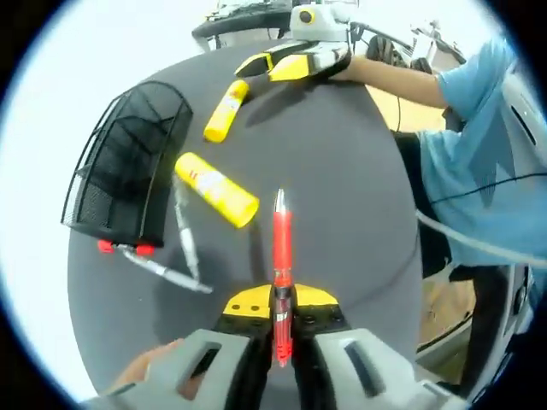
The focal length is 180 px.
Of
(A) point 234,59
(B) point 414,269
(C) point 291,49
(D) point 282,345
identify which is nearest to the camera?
(D) point 282,345

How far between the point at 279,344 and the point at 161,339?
0.537 ft

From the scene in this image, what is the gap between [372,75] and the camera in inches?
8.71

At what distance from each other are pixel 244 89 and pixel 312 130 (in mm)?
130

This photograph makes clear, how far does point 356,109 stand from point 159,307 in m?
0.386

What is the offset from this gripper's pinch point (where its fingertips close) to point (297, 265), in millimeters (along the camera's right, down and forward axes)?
(23, 8, 43)

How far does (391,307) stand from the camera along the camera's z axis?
0.140 m

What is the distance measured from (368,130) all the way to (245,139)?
17.3 cm

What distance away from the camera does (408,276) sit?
5.87 inches

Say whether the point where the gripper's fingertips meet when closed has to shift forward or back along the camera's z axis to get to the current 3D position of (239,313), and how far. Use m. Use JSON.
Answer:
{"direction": "back", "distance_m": 0.053}

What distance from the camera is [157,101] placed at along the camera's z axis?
299 millimetres

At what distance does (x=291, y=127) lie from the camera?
0.226m

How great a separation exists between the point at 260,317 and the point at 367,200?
167 millimetres

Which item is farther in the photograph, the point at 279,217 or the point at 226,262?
the point at 226,262

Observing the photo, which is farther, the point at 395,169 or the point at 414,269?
the point at 395,169

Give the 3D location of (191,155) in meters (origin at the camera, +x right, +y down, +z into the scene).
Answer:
(-0.102, -0.058, 0.194)

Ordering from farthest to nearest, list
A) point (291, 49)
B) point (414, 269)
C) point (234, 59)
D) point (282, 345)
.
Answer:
point (234, 59) → point (291, 49) → point (414, 269) → point (282, 345)

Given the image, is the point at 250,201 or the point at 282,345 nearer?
the point at 282,345

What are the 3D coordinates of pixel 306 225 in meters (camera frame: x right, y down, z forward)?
(0.030, 0.022, 0.180)

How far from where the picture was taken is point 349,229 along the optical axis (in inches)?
6.88

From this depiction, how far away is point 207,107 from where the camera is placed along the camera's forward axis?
261 mm

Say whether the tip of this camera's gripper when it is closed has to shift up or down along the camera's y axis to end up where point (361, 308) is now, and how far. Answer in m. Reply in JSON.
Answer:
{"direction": "down", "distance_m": 0.054}

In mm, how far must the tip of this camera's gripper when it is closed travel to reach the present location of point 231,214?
70

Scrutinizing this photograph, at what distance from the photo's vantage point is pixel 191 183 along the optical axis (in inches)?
7.26

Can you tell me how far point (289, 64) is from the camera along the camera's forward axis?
0.495 feet

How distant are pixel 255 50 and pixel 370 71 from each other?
295 mm

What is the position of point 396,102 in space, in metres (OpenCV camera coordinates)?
(1.085, -0.921, 1.184)
